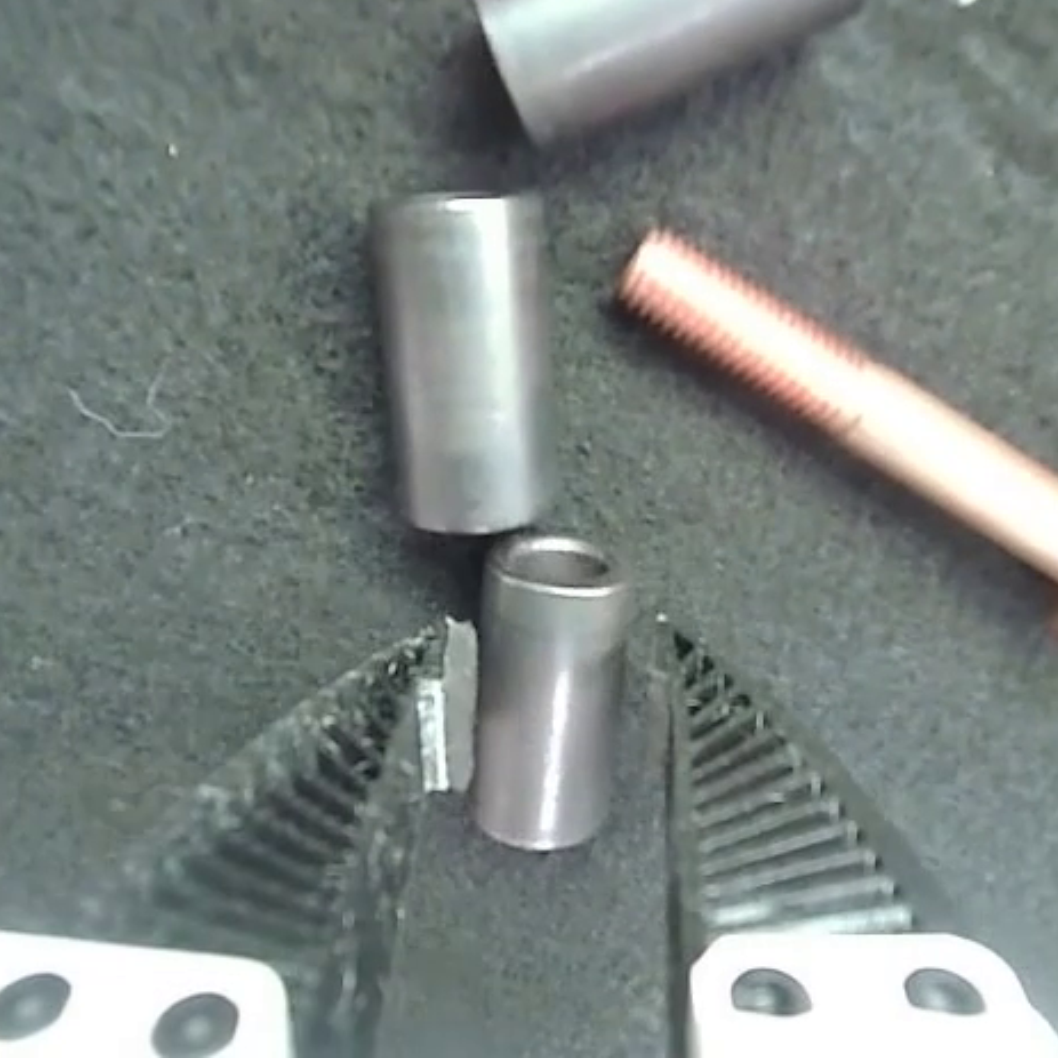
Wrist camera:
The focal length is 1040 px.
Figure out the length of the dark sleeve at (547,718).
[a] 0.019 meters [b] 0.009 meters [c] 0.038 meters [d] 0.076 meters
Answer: [c] 0.038 meters
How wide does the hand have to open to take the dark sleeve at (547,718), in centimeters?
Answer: 1.6 centimeters.
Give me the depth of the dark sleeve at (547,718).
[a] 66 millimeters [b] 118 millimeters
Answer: [b] 118 millimeters
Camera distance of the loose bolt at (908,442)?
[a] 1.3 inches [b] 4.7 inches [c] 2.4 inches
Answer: [b] 4.7 inches
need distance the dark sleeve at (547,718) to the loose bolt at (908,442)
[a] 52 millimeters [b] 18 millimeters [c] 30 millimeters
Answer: [a] 52 millimeters
